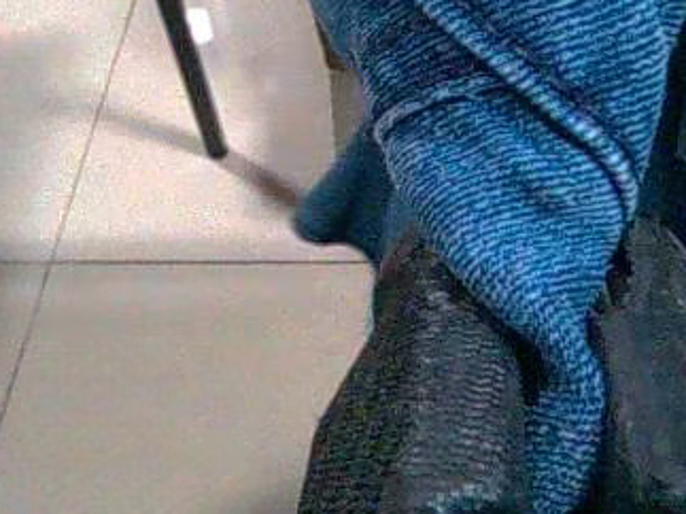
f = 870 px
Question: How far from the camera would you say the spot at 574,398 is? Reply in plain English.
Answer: I'd estimate 6.7 centimeters.

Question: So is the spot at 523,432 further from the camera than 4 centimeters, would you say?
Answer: yep

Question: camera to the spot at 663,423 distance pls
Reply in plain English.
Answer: Roughly 6.1 centimeters from the viewpoint.

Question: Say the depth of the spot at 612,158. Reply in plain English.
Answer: I'd estimate 7.2 centimeters.

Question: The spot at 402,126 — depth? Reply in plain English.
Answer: Its depth is about 7.9 centimeters.

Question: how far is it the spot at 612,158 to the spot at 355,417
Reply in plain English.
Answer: 3.1 centimeters

